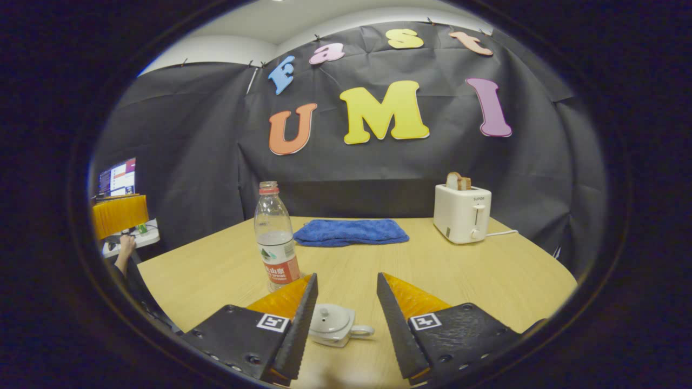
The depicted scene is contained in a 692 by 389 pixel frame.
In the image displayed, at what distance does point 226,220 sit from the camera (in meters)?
0.932

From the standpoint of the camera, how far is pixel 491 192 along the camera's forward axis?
1.811 ft

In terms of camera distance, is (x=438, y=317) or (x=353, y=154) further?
(x=353, y=154)

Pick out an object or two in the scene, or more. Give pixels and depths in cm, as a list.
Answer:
- wooden table [476, 275]: 27.7 cm

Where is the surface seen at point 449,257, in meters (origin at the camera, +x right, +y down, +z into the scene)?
(0.269, 0.135, 0.379)

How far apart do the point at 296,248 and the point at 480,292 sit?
20.05 inches

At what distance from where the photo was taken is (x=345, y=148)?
760mm

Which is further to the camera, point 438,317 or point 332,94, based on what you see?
point 332,94

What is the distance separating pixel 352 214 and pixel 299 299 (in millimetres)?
756

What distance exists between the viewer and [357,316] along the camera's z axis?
0.778 feet

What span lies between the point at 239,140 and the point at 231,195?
15.33 inches

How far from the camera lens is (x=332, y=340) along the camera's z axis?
5.88 inches

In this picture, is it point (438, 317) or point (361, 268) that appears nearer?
point (438, 317)

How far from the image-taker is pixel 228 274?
1.169 feet

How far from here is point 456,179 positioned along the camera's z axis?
49.4cm

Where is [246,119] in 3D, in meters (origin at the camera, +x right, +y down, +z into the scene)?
(-0.590, -0.639, 0.843)

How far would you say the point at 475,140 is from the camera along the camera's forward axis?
1.671 feet

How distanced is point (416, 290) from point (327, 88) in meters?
0.986
